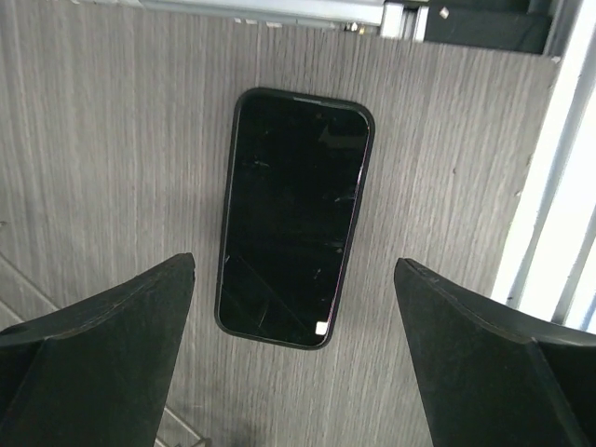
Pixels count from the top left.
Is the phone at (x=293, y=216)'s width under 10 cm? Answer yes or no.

Yes.

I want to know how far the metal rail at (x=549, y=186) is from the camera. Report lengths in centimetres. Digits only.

20.1

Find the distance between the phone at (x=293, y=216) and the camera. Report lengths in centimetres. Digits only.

21.1

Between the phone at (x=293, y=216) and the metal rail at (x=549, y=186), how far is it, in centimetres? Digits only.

14.4

